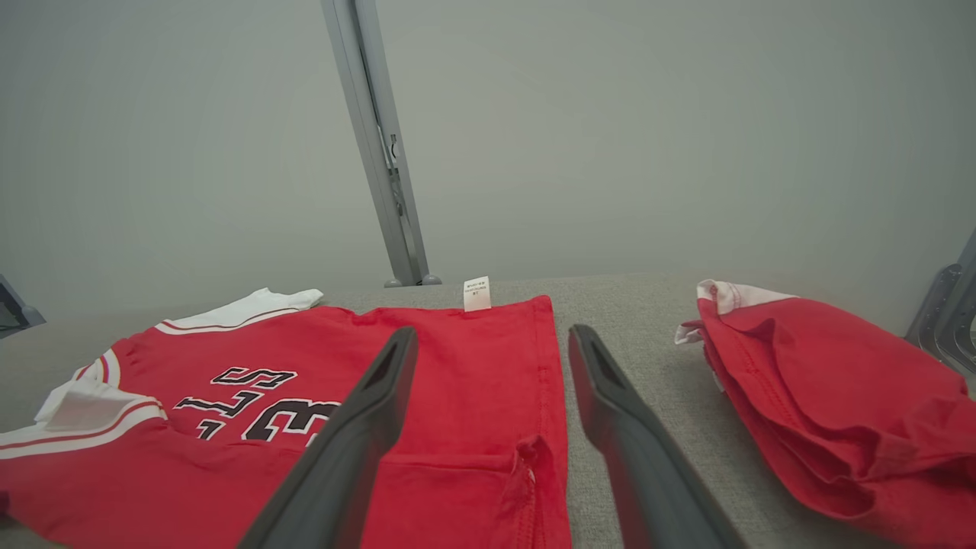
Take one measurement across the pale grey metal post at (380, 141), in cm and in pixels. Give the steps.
Actual span ≈ 7.8 cm
Endpoints: (358, 146), (401, 137)
Span in the image = sqrt((401 - 358)^2 + (146 - 137)^2) = 44 px
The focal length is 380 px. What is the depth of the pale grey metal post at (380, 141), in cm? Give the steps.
Depth = focal length * actual span / span in the image = 380 * 7.8 / 44 = 67.4 cm
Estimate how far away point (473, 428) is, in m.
0.24
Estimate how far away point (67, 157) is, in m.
0.69
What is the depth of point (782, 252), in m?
0.66
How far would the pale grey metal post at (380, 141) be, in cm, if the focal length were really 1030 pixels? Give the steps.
Depth = focal length * actual span / span in the image = 1030 * 7.8 / 44 = 182.6 cm
